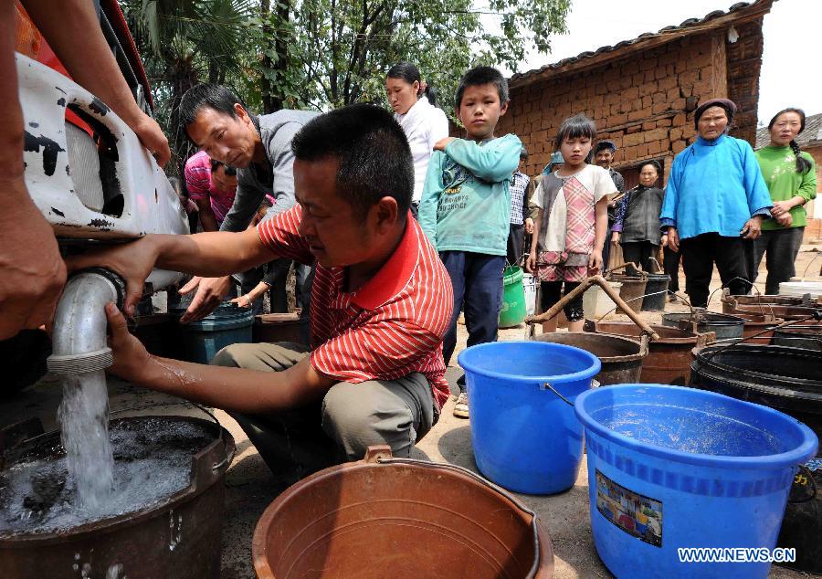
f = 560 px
distance from camera to the black plastic tub at (707, 323) (m)?

2.163

Estimate the distance between the camera and pixel (61, 215). Give it in m.

0.823

Which is the more faraway one, the blue plastic bucket at (527, 413) or pixel (26, 12)?

blue plastic bucket at (527, 413)

From where this photo was taken, how far away is the green plastic bucket at (512, 298) (m)?

3.371

Not the pixel distance, the real one: how far is the black plastic tub at (707, 323) from the blue plastic bucket at (527, 413) (m)?

1.180

How far does the camera sit from the man in red striped polo shirt at (349, 305) (m)?

1.182

